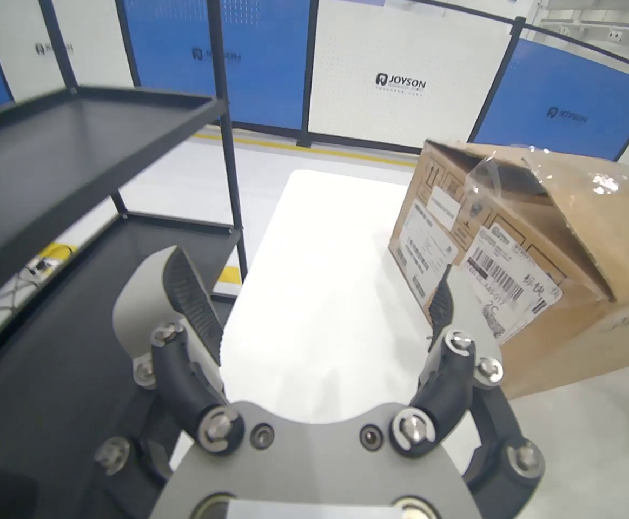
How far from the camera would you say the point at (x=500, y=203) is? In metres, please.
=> Approximately 0.203 m.
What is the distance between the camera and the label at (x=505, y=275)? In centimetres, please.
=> Approximately 20.1 cm.
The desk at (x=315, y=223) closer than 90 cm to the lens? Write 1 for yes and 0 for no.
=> 1
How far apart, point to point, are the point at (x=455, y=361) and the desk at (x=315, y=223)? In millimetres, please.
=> Approximately 372 mm.
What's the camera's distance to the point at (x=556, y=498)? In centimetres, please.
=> Approximately 18.6 cm.
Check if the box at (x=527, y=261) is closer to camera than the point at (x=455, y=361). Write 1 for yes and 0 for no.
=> 0
